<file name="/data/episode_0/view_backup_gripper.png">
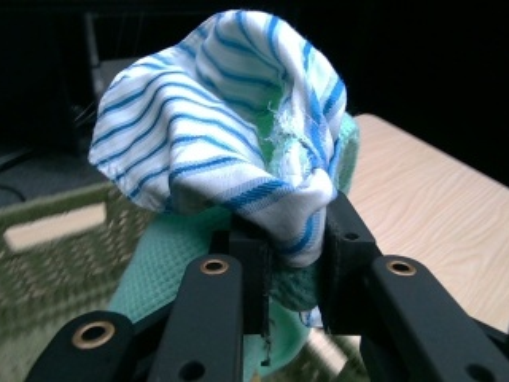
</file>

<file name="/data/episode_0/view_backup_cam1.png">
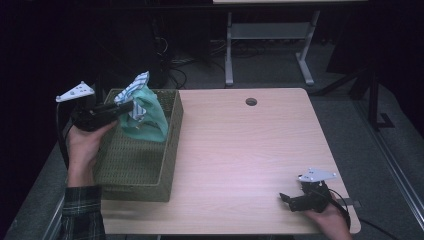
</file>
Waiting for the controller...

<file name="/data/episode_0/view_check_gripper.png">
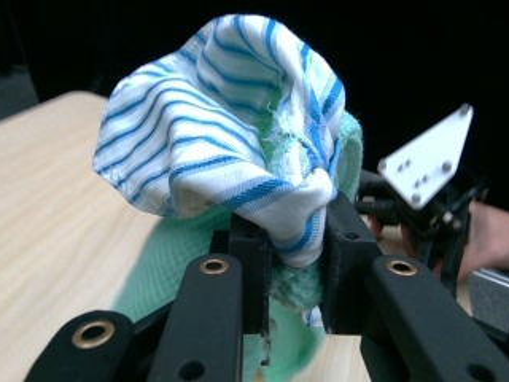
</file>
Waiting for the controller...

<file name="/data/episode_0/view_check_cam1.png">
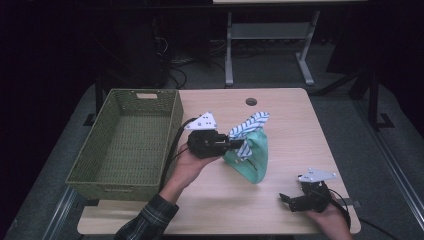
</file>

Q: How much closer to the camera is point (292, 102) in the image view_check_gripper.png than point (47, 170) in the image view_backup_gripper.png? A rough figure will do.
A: 140 cm.
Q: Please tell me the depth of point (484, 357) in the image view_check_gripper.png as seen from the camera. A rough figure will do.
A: 5 cm.
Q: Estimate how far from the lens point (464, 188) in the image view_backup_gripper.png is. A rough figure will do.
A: 60 cm.
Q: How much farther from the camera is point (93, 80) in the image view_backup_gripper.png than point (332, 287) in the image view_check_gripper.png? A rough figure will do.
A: 145 cm.
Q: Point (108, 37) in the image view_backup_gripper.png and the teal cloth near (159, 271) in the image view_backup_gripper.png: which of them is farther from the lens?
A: Point (108, 37) in the image view_backup_gripper.png.
